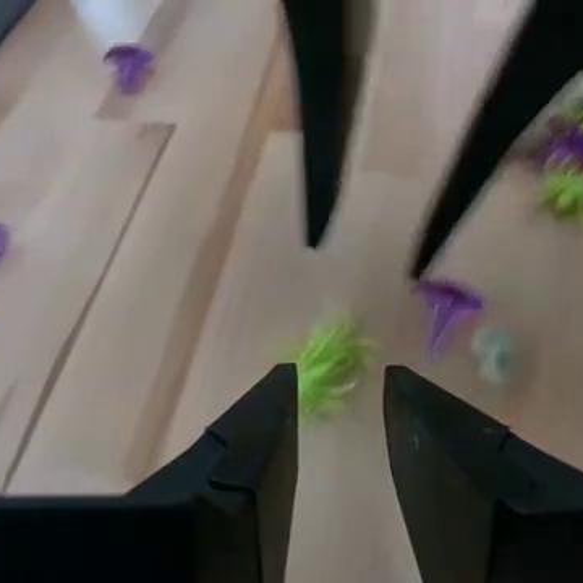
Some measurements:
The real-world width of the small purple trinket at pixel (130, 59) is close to 0.9 inches.
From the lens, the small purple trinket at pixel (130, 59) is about 10.3 inches away.
